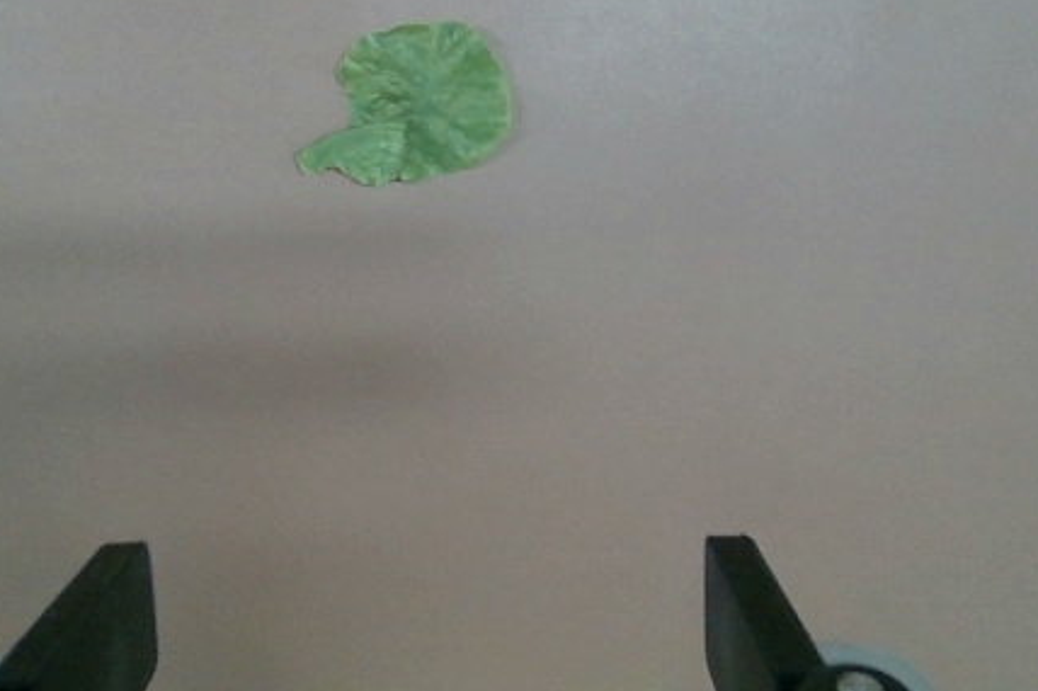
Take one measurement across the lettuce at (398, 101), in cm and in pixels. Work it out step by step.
Actual span ≈ 10.2 cm
Opposite edges: (384, 29), (414, 181)
Apparent span = √((414 - 384)² + (181 - 29)²) = 155 px
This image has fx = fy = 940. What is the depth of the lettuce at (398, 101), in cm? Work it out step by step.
Distance from the camera = focal length · actual span / apparent span = 940 · 10.2 / 155 = 61.9 cm
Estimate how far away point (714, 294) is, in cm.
63.8
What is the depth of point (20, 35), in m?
0.62
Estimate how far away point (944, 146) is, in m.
0.62
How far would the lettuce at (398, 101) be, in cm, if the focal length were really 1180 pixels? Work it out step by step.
Distance from the camera = focal length · actual span / apparent span = 1180 · 10.2 / 155 = 77.7 cm
